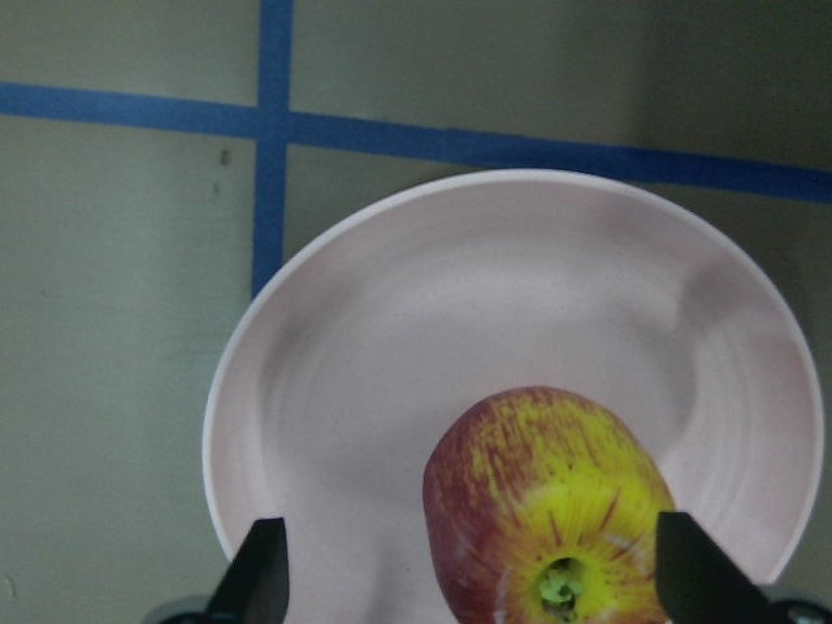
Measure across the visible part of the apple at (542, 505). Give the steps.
Physical span ≈ 6.8 cm
Edge pixels: (424, 505), (674, 505)
Span in pixels = 674 − 424 = 250 px
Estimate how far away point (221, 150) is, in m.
0.19
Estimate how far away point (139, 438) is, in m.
0.22
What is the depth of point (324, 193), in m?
0.20
